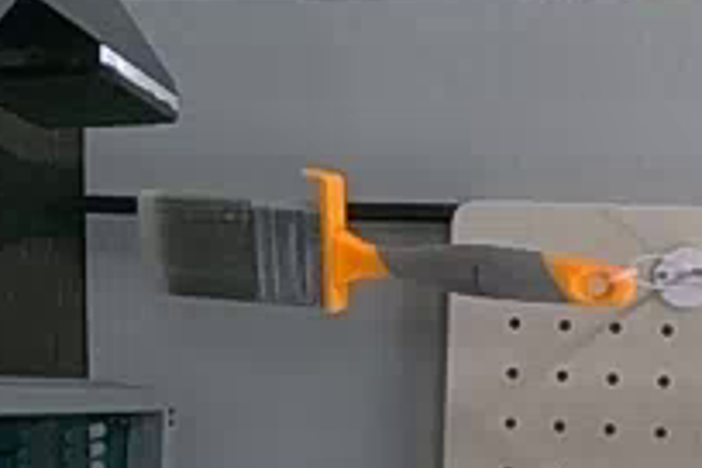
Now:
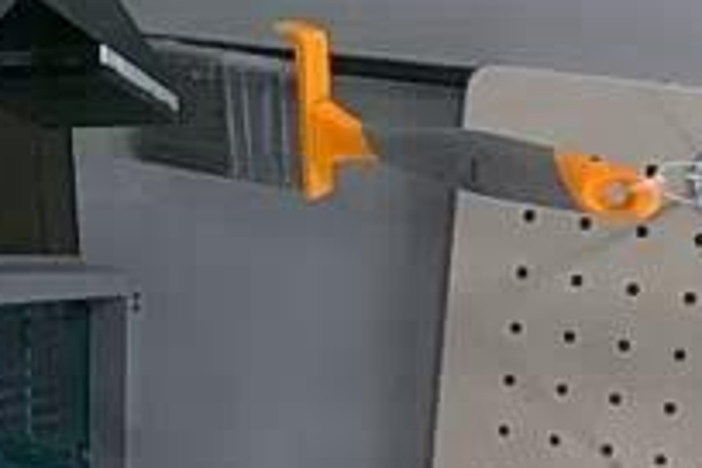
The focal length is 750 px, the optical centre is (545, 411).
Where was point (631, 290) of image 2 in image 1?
[611, 380]
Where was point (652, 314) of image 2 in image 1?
[632, 399]
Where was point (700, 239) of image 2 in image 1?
[667, 329]
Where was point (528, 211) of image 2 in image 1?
[513, 320]
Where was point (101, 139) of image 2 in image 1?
[115, 292]
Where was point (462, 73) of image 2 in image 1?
[448, 210]
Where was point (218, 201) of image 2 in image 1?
[225, 338]
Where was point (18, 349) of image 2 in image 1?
out of view
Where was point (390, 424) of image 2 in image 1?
out of view
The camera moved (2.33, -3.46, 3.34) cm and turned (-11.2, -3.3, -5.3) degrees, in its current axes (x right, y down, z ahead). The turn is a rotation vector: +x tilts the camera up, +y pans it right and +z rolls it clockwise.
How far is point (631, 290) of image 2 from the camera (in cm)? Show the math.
In image 1: (611, 380)
Lens distortion: small
With the camera's turn undone = (611, 380) rotated by (11.2, 3.3, 5.3) degrees = (667, 238)
Disparity in y = 238 - 290 = -52 px
Pixels from centre = 238 - 411 = -173 px
Depth = (focal length * move down - pixels from centre * move ahead) / disparity = (750 * (-3.46) - (-173) * 3.34) / (-52) = (-2595 - (-577.82)) / (-52) = -2017.18 / (-52) = 38.8 cm
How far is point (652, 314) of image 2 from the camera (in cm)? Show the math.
In image 1: (632, 399)
Lens distortion: small
With the camera's turn undone = (632, 399) rotated by (11.2, 3.3, 5.3) degrees = (686, 260)
Disparity in y = 260 - 314 = -54 px
Pixels from centre = 260 - 411 = -151 px
Depth = (focal length * move down - pixels from centre * move ahead) / disparity = (750 * (-3.46) - (-151) * 3.34) / (-54) = (-2595 - (-504.34)) / (-54) = -2090.66 / (-54) = 38.7 cm
